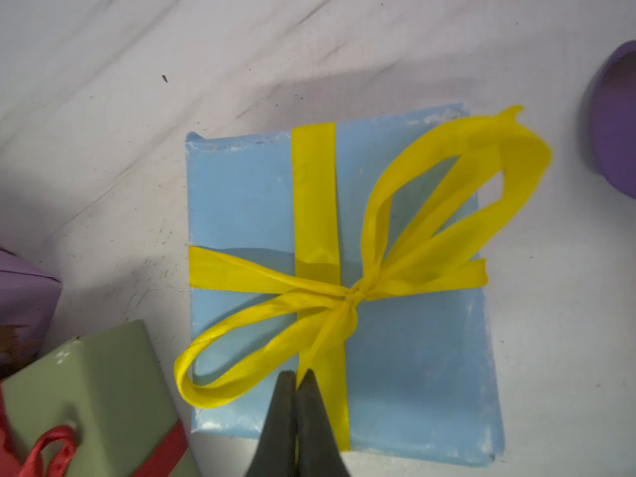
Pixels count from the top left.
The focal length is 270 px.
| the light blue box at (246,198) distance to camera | 4.7 in |
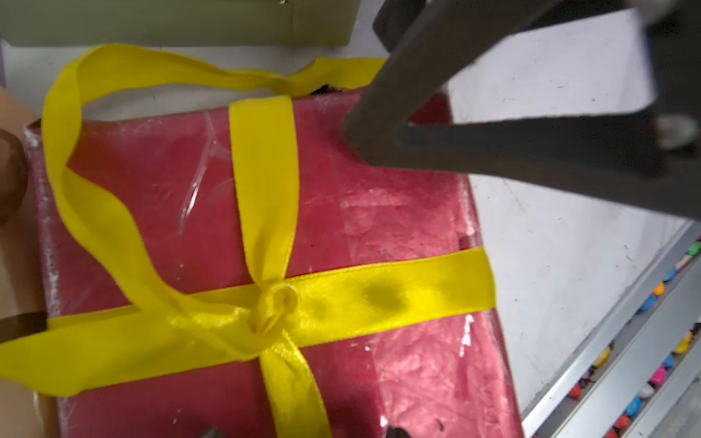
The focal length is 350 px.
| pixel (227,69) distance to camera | 7.3 in |
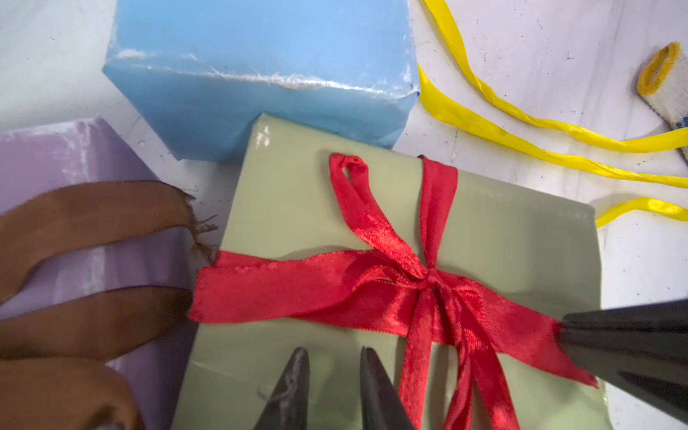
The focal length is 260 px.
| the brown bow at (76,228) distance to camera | 3.2 in |
